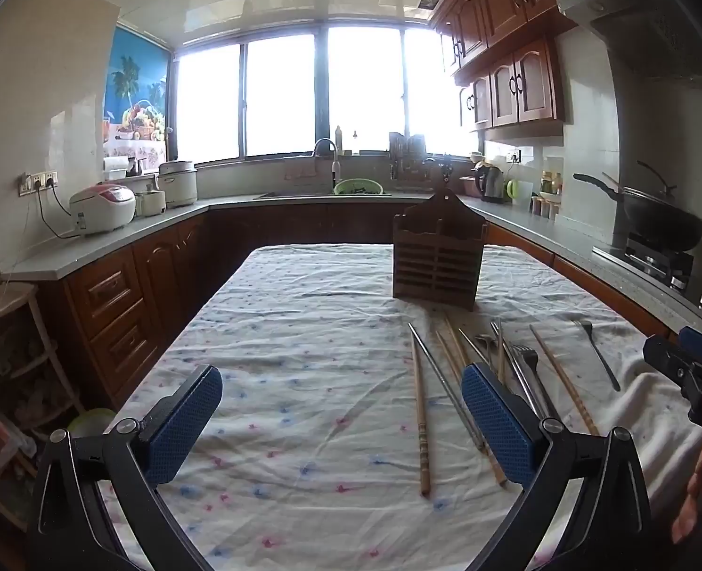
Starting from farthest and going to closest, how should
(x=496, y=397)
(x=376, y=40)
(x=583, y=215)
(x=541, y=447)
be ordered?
(x=376, y=40) → (x=583, y=215) → (x=496, y=397) → (x=541, y=447)

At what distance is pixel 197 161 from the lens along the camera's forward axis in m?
2.09

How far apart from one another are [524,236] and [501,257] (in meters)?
0.25

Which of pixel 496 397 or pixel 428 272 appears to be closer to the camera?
pixel 496 397

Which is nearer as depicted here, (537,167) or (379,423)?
(379,423)

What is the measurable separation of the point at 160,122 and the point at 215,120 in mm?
490

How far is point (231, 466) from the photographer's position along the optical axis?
189mm

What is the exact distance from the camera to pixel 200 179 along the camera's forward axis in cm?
200.9

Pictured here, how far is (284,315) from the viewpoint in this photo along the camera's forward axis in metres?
0.43

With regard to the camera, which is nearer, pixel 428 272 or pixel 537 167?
pixel 428 272

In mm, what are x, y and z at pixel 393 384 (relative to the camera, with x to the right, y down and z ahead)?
(45, 105, 293)

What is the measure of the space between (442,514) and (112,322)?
1100 mm

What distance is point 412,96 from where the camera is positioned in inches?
76.65

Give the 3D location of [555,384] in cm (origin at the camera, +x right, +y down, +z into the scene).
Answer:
(24.1, 11.6, 26.6)

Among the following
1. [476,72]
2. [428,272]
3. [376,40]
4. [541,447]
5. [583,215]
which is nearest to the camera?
[541,447]

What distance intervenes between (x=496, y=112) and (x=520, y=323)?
4.955 ft

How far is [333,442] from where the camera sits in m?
0.22

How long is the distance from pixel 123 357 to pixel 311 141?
6.477ft

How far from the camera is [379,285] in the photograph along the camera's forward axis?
21.16 inches

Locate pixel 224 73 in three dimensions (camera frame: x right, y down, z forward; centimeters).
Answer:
(-105.4, -179.2, 180.0)

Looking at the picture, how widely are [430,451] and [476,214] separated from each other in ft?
1.24

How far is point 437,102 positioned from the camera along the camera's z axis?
6.425 feet

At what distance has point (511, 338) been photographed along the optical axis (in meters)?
0.36
